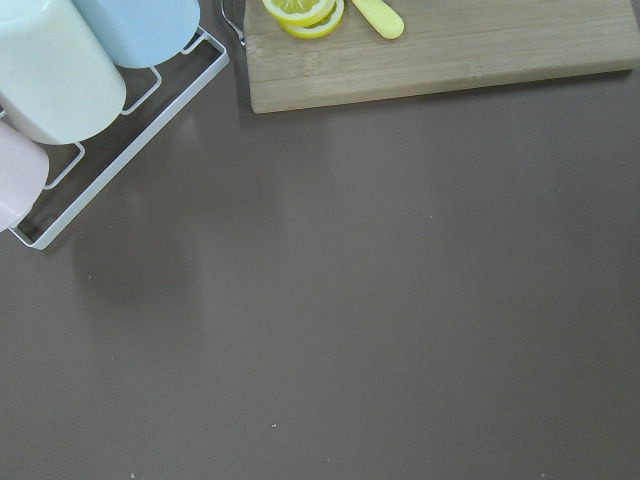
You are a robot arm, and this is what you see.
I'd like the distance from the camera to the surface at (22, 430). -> Around 34.7 centimeters.
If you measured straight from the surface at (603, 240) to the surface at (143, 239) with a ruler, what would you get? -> Around 36.6 centimeters.
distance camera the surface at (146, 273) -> Around 36.9 centimeters.
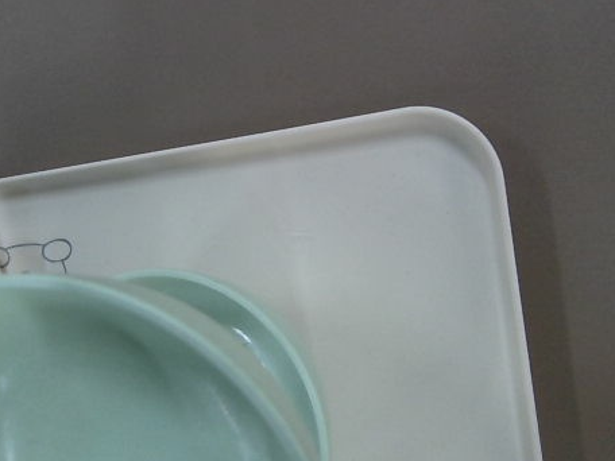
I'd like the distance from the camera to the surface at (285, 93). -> Around 28.6 centimeters.
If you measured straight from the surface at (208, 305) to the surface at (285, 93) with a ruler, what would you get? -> Around 10.7 centimeters.
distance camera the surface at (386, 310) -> Around 27.9 centimeters.
